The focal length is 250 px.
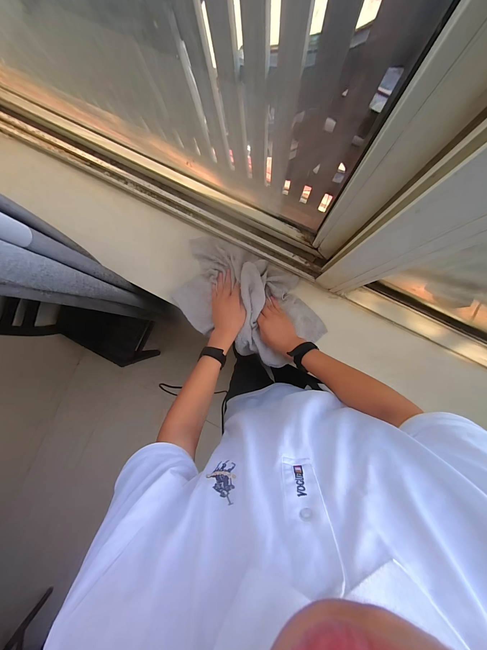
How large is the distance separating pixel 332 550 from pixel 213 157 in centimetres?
241.6

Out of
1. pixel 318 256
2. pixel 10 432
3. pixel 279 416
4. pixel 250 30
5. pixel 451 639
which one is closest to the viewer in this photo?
pixel 451 639

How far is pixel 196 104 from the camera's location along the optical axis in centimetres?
155.9

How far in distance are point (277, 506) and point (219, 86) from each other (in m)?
1.778

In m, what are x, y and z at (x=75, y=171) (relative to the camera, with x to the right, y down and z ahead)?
(-0.474, -0.433, 0.697)

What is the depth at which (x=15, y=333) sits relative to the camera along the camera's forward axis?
3.478ft

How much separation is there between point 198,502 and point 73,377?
1.878 m

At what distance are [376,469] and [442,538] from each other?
0.066 m

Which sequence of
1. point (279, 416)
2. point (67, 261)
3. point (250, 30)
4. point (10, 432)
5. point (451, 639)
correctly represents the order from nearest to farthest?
point (451, 639)
point (279, 416)
point (67, 261)
point (250, 30)
point (10, 432)

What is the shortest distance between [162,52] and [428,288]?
188.0 centimetres

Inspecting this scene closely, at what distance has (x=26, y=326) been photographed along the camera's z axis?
108.9cm

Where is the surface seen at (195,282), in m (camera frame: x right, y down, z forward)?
(-0.131, -0.116, 0.675)

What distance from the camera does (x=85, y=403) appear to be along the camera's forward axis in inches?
73.33

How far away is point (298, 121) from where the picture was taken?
132.3 centimetres

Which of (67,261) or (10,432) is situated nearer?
(67,261)

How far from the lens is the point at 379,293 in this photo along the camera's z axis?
64.2 centimetres

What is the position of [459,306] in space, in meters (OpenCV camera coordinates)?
(0.558, -0.047, 0.638)

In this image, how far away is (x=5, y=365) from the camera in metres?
1.247

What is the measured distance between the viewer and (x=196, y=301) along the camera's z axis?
0.674 metres

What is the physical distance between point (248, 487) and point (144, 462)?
0.182 m

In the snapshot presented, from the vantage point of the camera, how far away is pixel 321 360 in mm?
535

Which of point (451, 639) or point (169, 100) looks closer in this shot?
point (451, 639)

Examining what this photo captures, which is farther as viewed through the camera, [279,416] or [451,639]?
[279,416]
